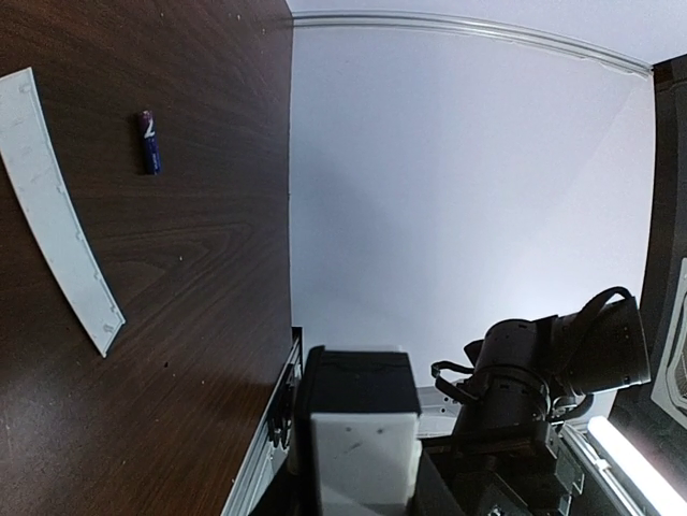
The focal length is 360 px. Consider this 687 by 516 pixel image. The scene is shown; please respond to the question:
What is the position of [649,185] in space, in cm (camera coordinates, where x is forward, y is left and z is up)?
(74.4, -81.6, 22.9)

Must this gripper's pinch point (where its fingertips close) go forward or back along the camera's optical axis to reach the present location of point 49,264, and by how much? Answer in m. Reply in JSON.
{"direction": "forward", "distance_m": 0.034}

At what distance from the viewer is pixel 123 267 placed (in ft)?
0.632

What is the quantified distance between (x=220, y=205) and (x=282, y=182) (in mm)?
304

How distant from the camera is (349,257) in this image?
0.790 meters

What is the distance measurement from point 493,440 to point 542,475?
0.105ft

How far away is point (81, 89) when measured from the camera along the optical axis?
5.29 inches

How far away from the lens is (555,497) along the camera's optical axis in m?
0.142

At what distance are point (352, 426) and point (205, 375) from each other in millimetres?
303

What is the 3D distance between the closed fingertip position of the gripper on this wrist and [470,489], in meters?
0.084

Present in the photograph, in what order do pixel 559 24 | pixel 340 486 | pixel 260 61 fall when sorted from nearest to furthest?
pixel 340 486 → pixel 260 61 → pixel 559 24

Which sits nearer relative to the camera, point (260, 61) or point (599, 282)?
point (260, 61)

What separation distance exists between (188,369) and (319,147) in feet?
1.895

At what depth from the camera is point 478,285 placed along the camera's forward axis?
2.634 feet

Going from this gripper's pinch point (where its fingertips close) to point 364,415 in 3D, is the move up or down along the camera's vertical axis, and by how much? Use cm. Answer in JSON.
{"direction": "up", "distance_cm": 2.9}

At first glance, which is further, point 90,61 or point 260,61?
point 260,61

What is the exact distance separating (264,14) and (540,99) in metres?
0.643

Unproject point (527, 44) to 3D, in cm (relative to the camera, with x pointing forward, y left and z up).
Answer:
(68.4, -41.9, 53.8)

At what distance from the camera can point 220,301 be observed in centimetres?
36.1

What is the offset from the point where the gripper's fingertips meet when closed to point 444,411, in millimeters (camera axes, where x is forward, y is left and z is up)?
(423, -140, -166)

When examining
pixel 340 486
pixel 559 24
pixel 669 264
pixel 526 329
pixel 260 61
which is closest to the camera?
pixel 340 486

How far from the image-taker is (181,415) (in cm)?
26.1

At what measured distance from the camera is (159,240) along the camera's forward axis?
235 millimetres

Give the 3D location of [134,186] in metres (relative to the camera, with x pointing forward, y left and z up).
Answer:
(0.199, 0.141, 0.053)

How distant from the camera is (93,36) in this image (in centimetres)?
13.2

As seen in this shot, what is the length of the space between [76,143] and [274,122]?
0.450 meters

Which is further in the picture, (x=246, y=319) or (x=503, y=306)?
(x=503, y=306)
